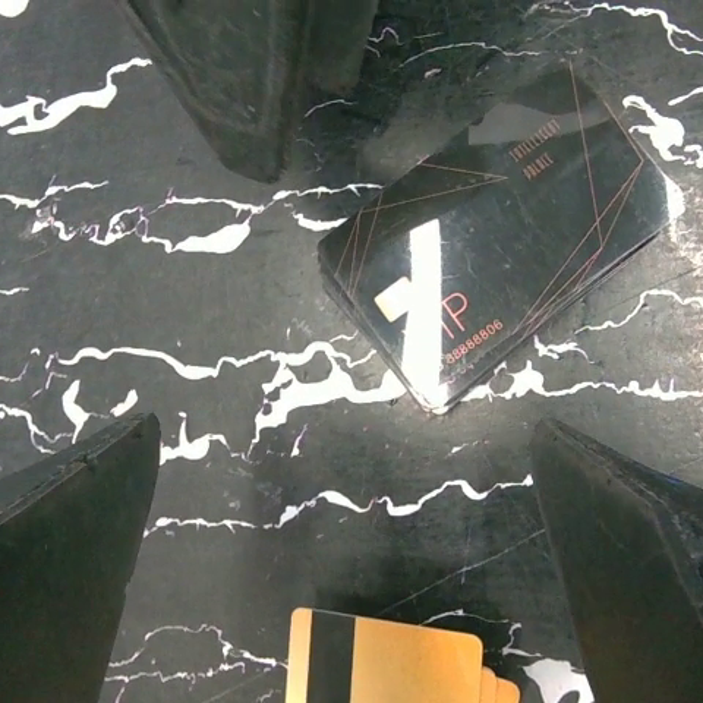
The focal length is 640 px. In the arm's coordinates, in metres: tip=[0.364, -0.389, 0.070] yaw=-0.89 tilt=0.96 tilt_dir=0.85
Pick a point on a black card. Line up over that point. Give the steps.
Black card: at (498, 230)
Spot straight below the gripper: (380, 424)
Offset right in the image ~ 0.037 m
Offset up in the image ~ 0.054 m
Image right, in the arm's axes = (cos(yaw), sin(yaw)) = (cos(-0.89), sin(-0.89)) = (0.629, -0.777)
Image up, in the arm's axes = (-sin(yaw), cos(yaw)) = (0.777, 0.629)
Move = offset right * image right + offset up * image up = 0.037 * (0.629, -0.777) + 0.054 * (0.777, 0.629) = (0.065, 0.005) m
Target = tip + move = (0.364, -0.389) + (0.065, 0.005) = (0.429, -0.384) m
Distance to move = sqrt(0.065**2 + 0.005**2) = 0.065 m
Lined up before the move (within 0.02 m)? 0.065 >= 0.02, so no
